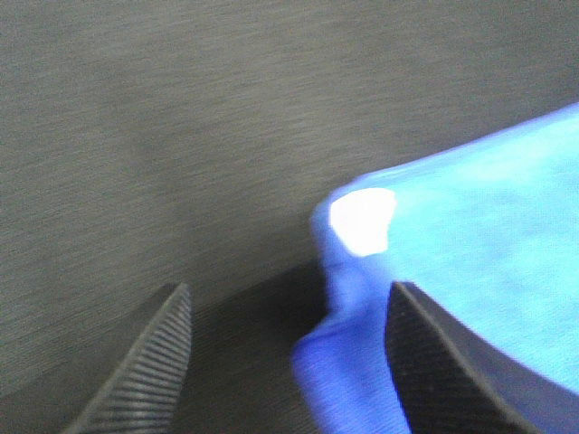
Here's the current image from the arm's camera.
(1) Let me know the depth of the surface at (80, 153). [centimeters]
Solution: around 22.5 cm
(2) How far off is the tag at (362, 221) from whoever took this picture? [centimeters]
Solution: around 21.4 cm
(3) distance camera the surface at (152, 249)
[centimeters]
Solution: around 20.0 cm
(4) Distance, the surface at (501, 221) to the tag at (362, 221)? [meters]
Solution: around 0.070 m
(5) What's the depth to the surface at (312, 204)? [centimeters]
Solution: around 21.9 cm
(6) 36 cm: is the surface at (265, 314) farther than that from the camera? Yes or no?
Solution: no
